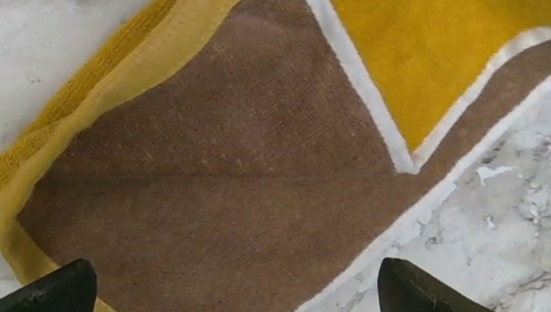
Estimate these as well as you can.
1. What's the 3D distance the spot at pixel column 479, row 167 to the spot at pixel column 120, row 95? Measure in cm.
Looks like 15.4 centimetres.
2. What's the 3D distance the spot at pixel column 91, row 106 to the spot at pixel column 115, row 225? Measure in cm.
Looks like 4.8 centimetres.
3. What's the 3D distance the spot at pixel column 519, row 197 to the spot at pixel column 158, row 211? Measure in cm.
Looks like 16.3 centimetres.
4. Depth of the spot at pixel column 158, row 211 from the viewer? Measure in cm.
Around 19.4 centimetres.
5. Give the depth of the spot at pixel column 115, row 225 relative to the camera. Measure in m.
Its depth is about 0.190 metres.
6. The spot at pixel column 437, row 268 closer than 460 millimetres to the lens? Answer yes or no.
yes
